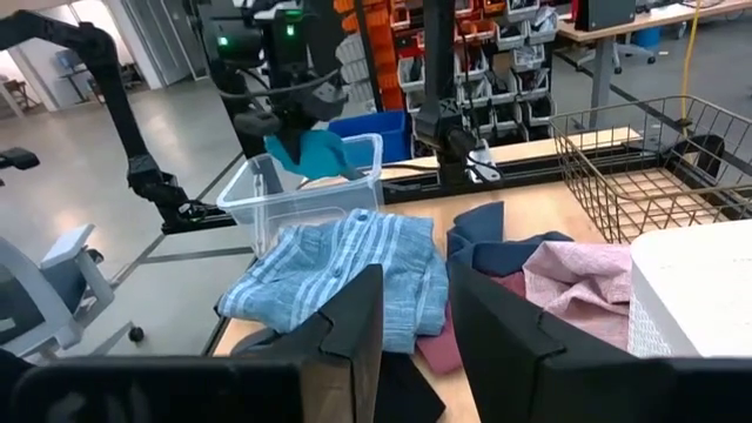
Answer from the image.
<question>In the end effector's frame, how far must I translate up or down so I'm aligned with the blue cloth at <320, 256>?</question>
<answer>19.0 cm down</answer>
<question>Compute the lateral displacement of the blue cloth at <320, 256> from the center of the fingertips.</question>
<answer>9.2 cm to the left</answer>
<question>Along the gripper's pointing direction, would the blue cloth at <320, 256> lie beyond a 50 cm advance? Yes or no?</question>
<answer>no</answer>
